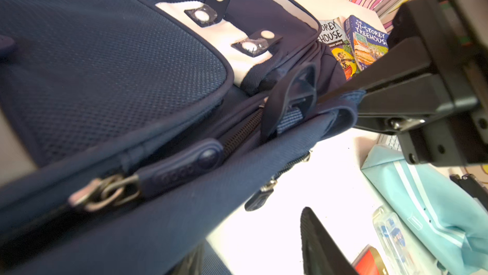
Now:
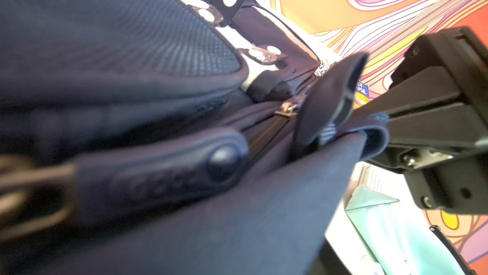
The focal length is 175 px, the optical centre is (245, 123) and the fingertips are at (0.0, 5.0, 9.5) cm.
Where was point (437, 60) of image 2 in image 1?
[415, 30]
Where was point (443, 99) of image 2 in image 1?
[414, 70]
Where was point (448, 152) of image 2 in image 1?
[419, 117]
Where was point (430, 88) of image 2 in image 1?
[405, 61]
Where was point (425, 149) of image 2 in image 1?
[401, 116]
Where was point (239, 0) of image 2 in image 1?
out of view
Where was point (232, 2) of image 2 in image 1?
out of view
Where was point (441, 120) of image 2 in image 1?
[410, 90]
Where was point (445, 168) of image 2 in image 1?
[427, 128]
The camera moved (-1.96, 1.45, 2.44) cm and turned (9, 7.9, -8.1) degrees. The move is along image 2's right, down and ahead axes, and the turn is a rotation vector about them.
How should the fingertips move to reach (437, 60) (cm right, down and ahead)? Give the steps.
Same point in image 1: (415, 30)
Lens distortion: small
Corrected for the turn = (415, 30) rotated by (-9, -7.9, 8.1) degrees = (374, 89)
Shift in x = 374 - 437 = -63 px
Pixels from centre = 374 - 245 = 129 px
Depth = (focal length · move right - pixels from centre · move ahead) / shift = (175 · (-1.96) - 129 · 2.44) / (-63) = (-343 - 314.76) / (-63) = -657.76 / (-63) = 10.4 cm
Right of the camera ≈ 11.5 cm
Down from the camera ≈ -3.5 cm
From the fingertips = (right, down, depth) - fingertips = (11.5, -3.5, 10.4) - (0.0, 5.0, 9.5) = (11.5, -8.5, 0.9) cm
Between the fingers? no
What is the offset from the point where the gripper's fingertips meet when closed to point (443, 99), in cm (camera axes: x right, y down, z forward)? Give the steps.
Same point in image 1: (414, 70)
Lens distortion: small
Corrected for the turn = (414, 70) rotated by (-9, -7.9, 8.1) degrees = (373, 122)
Shift in x = 373 - 443 = -70 px
Pixels from centre = 373 - 245 = 128 px
Depth = (focal length · move right - pixels from centre · move ahead) / shift = (175 · (-1.96) - 128 · 2.44) / (-70) = (-343 - 312.32) / (-70) = -655.32 / (-70) = 9.4 cm
Right of the camera = (x - centre x) · depth / focal length = (443 - 245) · 9.4 / 175 = 10.6 cm
Down from the camera = (y - centre y) · depth / focal length = (99 - 123) · 9.4 / 175 = -1.3 cm
From the fingertips = (right, down, depth) - fingertips = (10.6, -1.3, 9.4) - (0.0, 5.0, 9.5) = (10.6, -6.3, -0.1) cm
Between the fingers? no
